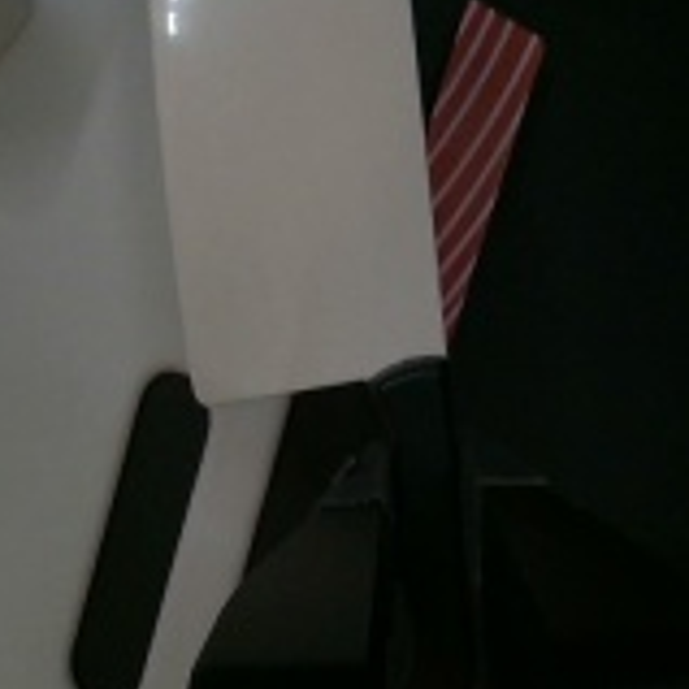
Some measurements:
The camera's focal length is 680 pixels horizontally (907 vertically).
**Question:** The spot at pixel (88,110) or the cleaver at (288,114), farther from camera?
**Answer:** the spot at pixel (88,110)

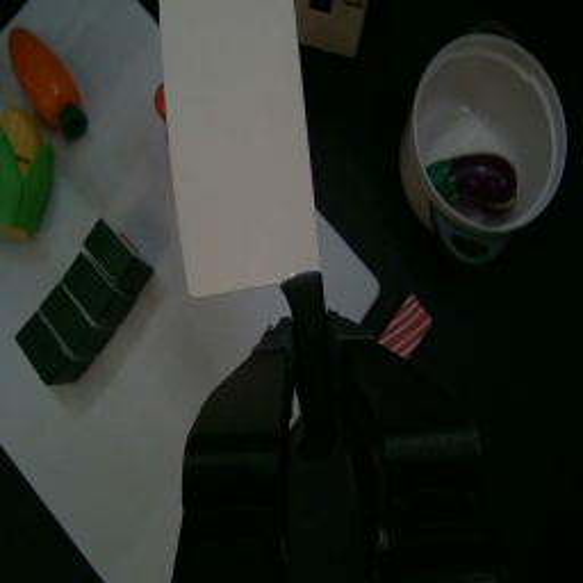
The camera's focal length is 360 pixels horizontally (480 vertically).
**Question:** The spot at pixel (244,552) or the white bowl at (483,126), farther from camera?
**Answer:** the white bowl at (483,126)

